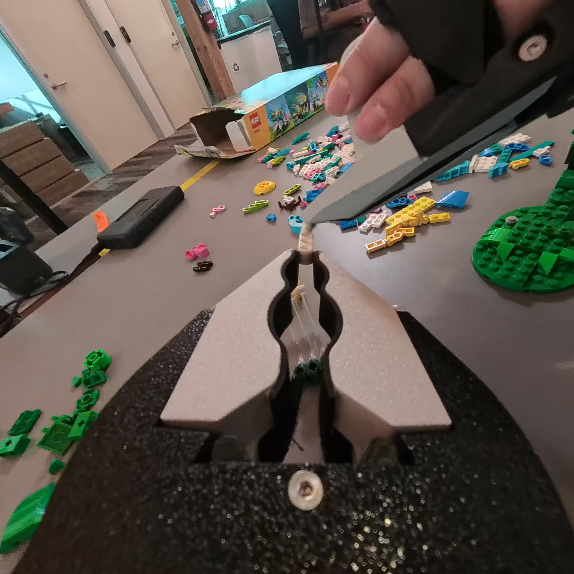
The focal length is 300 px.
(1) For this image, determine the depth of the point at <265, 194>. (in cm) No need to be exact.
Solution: 39 cm.
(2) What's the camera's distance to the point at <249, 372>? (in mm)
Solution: 76 mm.
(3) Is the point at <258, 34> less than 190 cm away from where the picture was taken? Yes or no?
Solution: No.
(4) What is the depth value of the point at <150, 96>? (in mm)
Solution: 3955 mm.
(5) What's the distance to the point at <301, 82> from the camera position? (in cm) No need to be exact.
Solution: 55 cm.
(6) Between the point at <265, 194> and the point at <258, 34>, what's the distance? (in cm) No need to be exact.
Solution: 455 cm.
